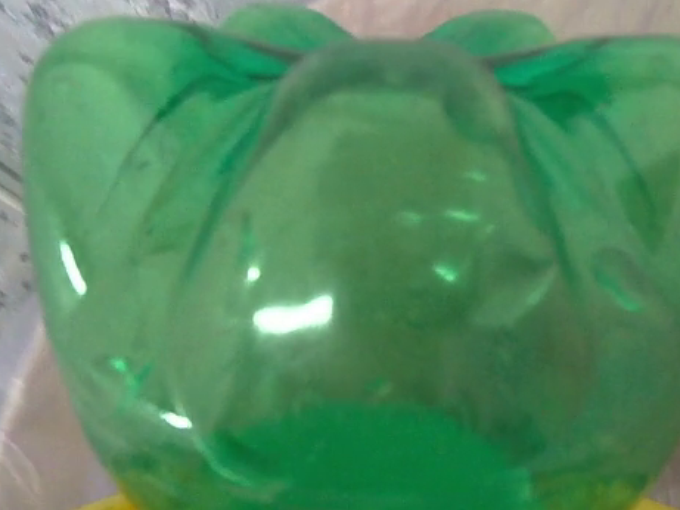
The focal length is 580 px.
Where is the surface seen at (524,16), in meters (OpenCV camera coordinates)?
(0.056, -0.072, 0.176)

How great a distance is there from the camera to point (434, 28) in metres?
0.18

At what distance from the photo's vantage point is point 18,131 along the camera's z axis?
58.8 cm

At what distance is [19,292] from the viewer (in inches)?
27.12

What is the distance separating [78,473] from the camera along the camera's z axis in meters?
0.15

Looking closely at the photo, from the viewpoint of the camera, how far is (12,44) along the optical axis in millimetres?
455

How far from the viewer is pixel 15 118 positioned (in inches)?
22.21

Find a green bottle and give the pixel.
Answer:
(382, 307)

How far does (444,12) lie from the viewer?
0.18m

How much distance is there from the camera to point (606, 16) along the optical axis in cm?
17.3
